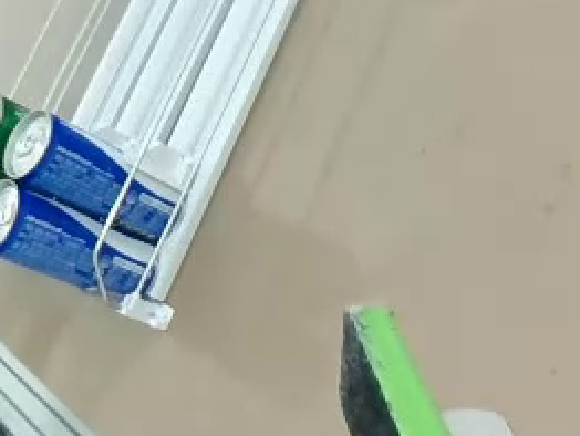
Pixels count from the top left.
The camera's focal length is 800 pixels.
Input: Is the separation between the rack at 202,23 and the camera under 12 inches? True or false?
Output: false
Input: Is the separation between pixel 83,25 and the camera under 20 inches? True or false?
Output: false
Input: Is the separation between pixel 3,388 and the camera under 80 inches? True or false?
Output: true
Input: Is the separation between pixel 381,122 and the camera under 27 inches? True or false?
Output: true
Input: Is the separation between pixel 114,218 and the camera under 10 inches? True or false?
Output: false
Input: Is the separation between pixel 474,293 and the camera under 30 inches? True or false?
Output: true
